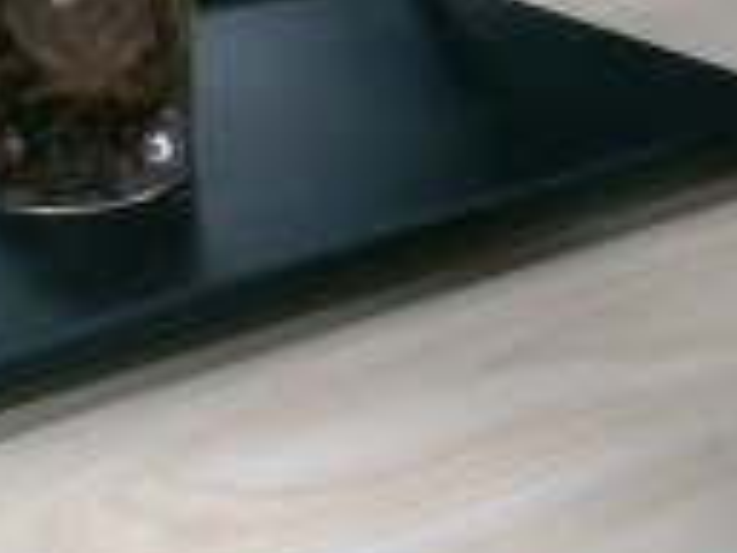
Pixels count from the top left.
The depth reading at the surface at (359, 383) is 9.7 in.
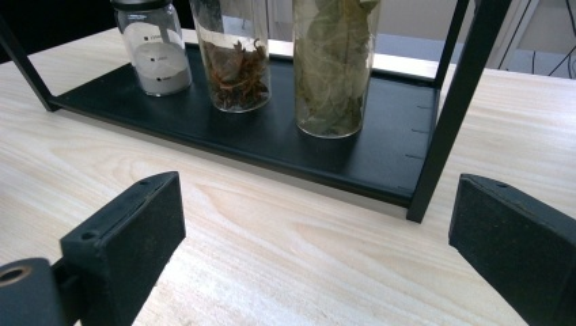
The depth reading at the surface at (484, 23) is 4.6 in.
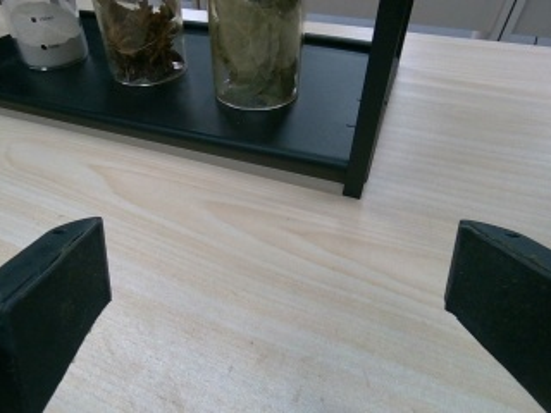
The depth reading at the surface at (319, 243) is 7.4 in.
